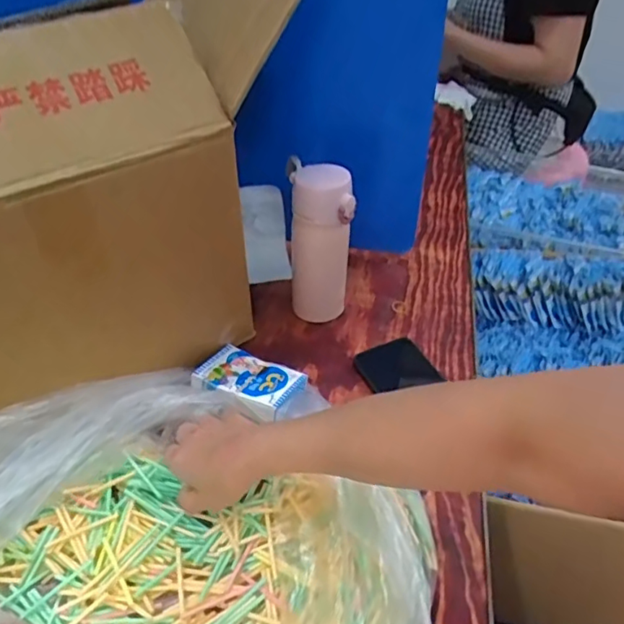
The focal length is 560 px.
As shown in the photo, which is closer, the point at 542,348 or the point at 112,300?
the point at 112,300

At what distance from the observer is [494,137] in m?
1.436

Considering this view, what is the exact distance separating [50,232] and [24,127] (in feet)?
0.265

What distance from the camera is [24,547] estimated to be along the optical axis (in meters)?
0.478

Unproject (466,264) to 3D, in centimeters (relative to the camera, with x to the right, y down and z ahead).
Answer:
(23.0, -7.0, 83.4)

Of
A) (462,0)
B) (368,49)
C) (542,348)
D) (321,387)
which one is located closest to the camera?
(321,387)

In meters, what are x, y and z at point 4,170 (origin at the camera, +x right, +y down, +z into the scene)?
(-0.225, -0.103, 0.411)

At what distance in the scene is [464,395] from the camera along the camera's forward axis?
352mm

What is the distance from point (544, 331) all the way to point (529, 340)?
0.151ft

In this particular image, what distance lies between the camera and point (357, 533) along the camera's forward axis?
0.467m

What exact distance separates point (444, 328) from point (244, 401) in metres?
0.285

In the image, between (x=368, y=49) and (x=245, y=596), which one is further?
(x=368, y=49)

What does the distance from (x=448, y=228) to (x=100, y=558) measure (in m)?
0.689

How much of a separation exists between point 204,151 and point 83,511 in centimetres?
33.6

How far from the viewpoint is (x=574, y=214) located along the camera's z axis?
47.20 inches

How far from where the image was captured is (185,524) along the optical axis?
1.637 ft

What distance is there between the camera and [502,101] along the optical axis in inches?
57.01

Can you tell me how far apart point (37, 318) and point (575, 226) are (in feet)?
3.394

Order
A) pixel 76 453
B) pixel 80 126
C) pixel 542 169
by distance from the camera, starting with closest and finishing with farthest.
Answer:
pixel 80 126, pixel 76 453, pixel 542 169

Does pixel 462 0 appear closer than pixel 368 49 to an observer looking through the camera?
No

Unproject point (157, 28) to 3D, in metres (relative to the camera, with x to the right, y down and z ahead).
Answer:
(-0.138, -0.254, 0.502)

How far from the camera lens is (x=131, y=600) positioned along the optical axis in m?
0.443

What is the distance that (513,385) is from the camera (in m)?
0.337
